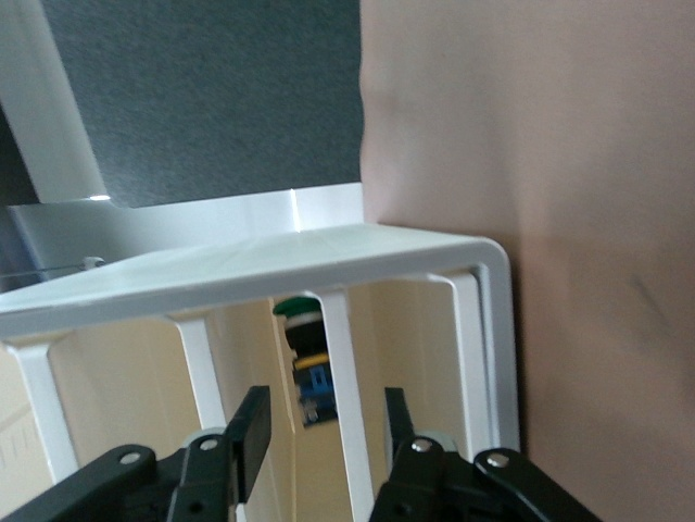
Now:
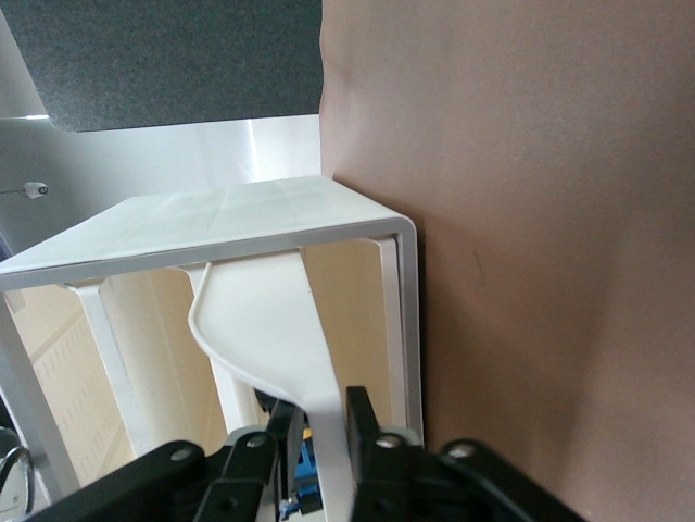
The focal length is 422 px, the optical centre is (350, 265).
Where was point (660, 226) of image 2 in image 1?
out of view
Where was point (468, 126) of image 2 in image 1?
[608, 70]
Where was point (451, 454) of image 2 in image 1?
on the gripper
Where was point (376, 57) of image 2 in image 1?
[431, 57]
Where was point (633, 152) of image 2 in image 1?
out of view
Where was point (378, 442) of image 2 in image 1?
on the gripper
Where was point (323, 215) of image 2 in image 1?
[370, 246]
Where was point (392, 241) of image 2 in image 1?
[471, 279]
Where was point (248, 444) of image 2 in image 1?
on the gripper
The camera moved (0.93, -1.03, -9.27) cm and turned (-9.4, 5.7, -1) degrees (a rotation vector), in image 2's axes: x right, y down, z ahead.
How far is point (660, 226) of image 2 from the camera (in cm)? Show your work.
Match in image 1: out of view, so can't triangulate
Depth ~ 12.3 cm
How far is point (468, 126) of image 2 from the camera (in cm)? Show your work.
Match in image 1: (608, 70)
Lens distortion: small
Without the rotation = (608, 70) rotated by (9.4, -5.7, 1) degrees = (578, -3)
Disparity in y = -3 - 126 = -129 px
Pixels from centre = -3 - 265 = -268 px
Depth = (focal length * move down - pixels from centre * move ahead) / disparity = (422 * (-1.03) - (-268) * (-9.27)) / (-129) = (-434.66 - 2484.36) / (-129) = -2919.02 / (-129) = 22.6 cm
